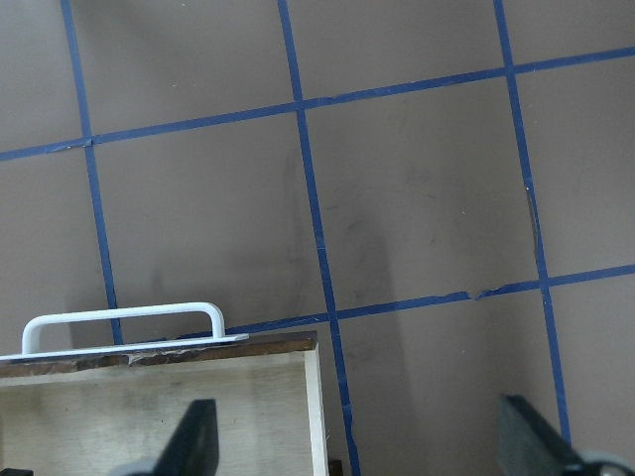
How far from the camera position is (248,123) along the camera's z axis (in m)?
0.510

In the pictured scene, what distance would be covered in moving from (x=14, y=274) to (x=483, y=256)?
52.8cm

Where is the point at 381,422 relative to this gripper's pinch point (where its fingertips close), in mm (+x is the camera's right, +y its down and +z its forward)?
(54, 150, 354)

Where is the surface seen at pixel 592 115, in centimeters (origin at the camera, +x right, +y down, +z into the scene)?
(29.8, -13.3, 50.6)

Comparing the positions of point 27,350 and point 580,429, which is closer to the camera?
point 27,350

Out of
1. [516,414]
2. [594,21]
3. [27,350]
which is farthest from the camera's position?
[594,21]

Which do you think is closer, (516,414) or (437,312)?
(516,414)

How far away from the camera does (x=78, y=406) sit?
1.315 ft

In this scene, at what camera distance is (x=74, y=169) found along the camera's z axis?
0.514m

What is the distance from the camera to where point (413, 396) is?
0.512m

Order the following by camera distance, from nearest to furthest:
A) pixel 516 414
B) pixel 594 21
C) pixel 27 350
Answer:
pixel 516 414
pixel 27 350
pixel 594 21

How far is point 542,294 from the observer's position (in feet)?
1.669

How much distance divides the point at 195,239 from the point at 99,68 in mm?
220

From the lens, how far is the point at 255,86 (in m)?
0.510

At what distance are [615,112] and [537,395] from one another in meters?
0.326

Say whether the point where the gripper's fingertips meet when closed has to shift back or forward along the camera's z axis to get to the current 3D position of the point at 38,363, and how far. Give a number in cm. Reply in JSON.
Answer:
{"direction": "forward", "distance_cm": 17.8}

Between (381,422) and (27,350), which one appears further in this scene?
(381,422)

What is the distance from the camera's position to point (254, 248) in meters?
0.512

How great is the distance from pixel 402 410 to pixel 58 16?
0.588m

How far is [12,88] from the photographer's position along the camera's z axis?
0.515 meters

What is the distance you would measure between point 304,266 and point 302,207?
0.065m

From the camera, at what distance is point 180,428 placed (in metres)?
0.124

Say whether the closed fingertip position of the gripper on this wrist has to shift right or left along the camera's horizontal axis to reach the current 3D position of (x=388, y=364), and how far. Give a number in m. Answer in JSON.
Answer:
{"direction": "right", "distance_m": 0.062}

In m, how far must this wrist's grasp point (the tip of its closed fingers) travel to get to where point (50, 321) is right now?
0.314

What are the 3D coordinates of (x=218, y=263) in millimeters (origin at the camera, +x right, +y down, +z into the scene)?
(-117, 32, 513)

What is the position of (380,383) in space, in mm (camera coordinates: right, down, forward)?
(64, 166, 513)

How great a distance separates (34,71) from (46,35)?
4.4cm
